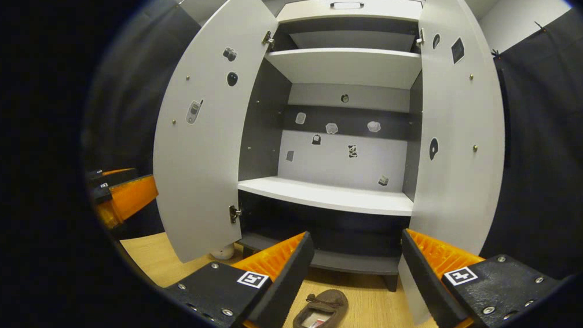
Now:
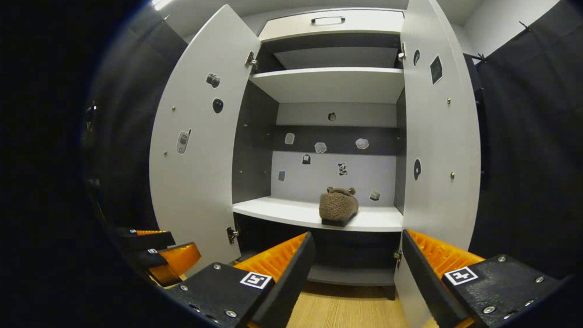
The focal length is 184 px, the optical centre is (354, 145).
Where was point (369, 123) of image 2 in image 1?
[382, 107]
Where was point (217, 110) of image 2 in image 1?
[231, 83]
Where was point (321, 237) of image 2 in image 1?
[325, 220]
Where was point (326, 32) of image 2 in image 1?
[344, 15]
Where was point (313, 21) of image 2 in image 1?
[332, 4]
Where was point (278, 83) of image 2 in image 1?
[294, 62]
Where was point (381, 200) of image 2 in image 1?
[389, 186]
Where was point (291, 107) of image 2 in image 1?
[304, 87]
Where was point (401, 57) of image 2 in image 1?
[419, 42]
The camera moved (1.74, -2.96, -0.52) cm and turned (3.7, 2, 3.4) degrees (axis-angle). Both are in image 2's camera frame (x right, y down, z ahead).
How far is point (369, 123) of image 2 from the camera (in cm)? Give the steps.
In image 1: (382, 107)
Lens distortion: too large to triangulate
Depth by eye ≈ 75.4 cm
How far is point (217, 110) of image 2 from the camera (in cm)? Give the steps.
In image 1: (231, 83)
Lens distortion: too large to triangulate
Depth by eye ≈ 35.3 cm
